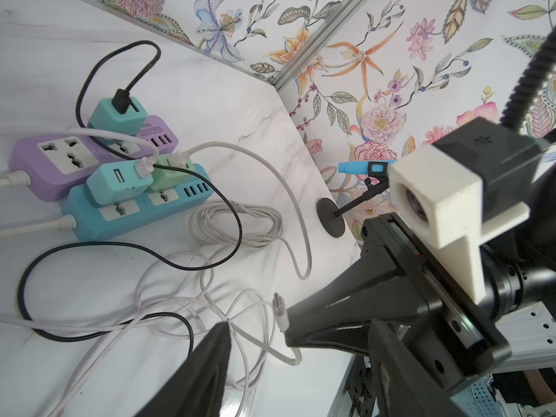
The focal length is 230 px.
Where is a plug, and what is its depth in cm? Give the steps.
Pixel: (115, 183)
Edges: (88, 188), (149, 173)
Size in pixels = sqrt((149 - 88)**2 + (188 - 173)**2) = 63 px
True size ~ 5.5 cm
Depth = focal length * true size / size in pixels = 230 * 5.5 / 63 = 20.1 cm
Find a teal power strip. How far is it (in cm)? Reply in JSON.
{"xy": [106, 222], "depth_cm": 22.8}
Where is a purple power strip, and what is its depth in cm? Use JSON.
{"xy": [59, 160], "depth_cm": 22.1}
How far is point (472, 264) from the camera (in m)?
0.109
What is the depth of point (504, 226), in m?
0.098
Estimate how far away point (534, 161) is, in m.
0.081
